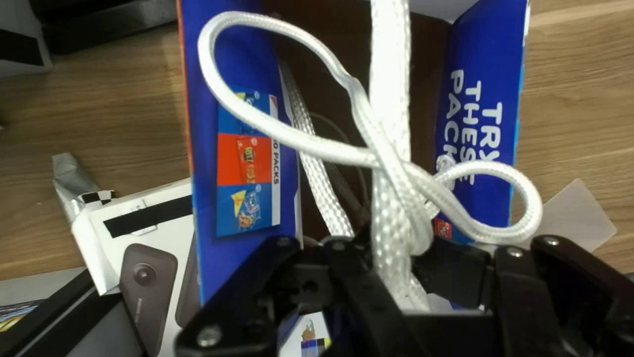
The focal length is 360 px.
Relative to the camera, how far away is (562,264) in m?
0.114

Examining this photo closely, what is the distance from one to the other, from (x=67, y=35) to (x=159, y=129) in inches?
4.85

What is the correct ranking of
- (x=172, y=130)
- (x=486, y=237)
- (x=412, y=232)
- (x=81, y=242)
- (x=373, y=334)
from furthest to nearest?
(x=172, y=130), (x=81, y=242), (x=486, y=237), (x=412, y=232), (x=373, y=334)

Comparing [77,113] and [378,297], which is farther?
[77,113]

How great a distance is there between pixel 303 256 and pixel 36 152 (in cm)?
41.6

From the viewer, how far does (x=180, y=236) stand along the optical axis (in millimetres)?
361

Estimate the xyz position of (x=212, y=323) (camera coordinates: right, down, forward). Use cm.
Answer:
(-2.6, 3.5, 8.9)

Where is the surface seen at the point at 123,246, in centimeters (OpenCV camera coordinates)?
(-19.2, 6.4, 35.8)

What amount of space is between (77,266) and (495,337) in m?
0.476

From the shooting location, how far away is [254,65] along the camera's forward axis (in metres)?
0.211

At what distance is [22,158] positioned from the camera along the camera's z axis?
399 mm

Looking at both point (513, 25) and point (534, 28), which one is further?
point (534, 28)

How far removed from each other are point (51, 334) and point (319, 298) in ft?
0.924

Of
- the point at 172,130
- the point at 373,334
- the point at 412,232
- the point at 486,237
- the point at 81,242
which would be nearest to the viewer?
the point at 373,334

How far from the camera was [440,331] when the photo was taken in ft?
0.293

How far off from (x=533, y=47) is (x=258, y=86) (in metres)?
0.339

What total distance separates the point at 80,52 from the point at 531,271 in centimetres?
43.9

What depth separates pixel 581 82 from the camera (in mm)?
404

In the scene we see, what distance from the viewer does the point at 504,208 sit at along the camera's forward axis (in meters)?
0.182

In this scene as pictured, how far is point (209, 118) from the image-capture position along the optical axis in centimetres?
18.0

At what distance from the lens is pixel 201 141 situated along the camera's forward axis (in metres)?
0.177

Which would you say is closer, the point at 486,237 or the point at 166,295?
the point at 486,237

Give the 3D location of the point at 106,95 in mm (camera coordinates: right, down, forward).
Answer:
(-225, -91, 387)
